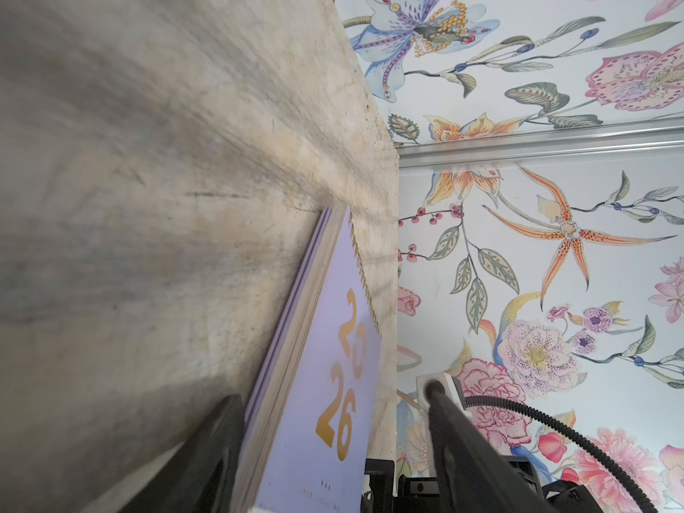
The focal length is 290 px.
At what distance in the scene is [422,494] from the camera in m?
0.26

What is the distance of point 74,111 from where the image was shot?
54mm

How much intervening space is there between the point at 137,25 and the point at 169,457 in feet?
0.33

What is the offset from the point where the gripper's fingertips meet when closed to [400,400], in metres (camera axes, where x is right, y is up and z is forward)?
(0.113, -0.211, 0.464)

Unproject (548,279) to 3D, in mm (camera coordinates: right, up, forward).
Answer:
(344, -35, 485)

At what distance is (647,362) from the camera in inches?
17.56

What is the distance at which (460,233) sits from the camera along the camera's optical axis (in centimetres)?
52.6

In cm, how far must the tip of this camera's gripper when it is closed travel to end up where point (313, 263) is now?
6.6

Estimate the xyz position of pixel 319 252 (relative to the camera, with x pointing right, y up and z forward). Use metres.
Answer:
(-0.012, 0.002, 0.147)

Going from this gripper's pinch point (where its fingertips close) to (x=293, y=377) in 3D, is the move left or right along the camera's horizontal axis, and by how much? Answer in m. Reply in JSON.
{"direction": "left", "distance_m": 0.018}

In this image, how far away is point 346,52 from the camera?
8.23 inches

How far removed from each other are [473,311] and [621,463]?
0.30 m

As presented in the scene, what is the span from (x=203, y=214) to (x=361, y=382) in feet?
0.53

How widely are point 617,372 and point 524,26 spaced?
19.54 inches

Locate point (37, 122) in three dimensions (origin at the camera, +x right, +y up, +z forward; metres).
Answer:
(-0.053, 0.022, 0.049)

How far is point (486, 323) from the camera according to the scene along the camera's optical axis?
1.687 ft

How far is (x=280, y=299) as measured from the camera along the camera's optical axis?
0.414 ft

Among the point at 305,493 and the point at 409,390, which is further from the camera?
the point at 409,390

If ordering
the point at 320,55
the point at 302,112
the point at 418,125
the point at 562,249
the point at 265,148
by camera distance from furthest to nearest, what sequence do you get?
the point at 562,249
the point at 418,125
the point at 320,55
the point at 302,112
the point at 265,148

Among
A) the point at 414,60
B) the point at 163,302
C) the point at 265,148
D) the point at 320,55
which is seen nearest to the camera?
the point at 163,302

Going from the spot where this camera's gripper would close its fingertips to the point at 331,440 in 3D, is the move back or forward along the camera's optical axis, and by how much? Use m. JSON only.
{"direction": "forward", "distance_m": 0.053}

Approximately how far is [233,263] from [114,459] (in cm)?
5.4

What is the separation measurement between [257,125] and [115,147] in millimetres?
57

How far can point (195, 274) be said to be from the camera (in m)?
0.08

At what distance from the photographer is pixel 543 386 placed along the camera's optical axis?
48.8 centimetres

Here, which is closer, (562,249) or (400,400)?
(562,249)

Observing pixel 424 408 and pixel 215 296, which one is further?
pixel 424 408
